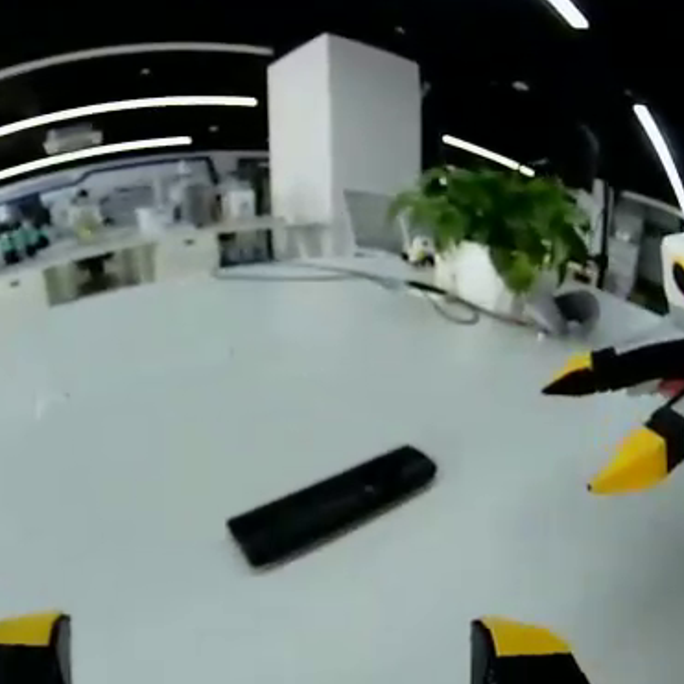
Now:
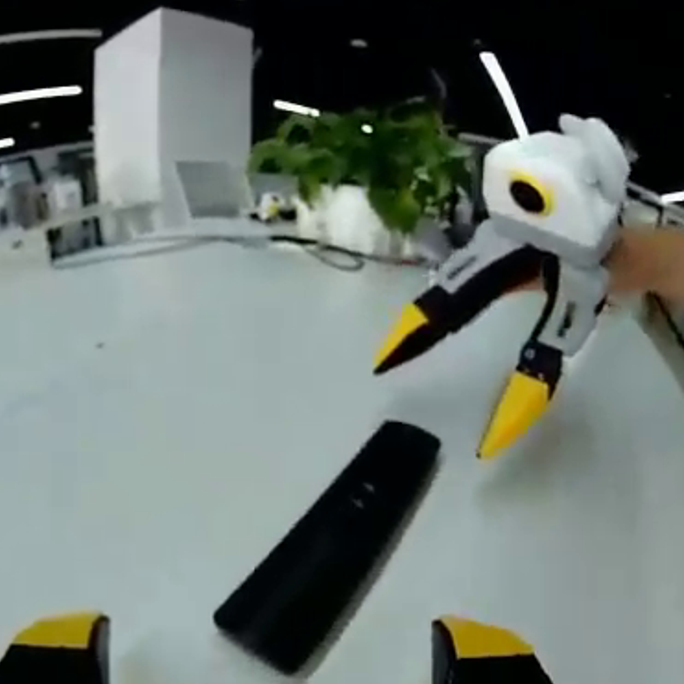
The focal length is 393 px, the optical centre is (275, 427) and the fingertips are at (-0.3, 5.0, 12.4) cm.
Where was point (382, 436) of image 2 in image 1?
[395, 453]
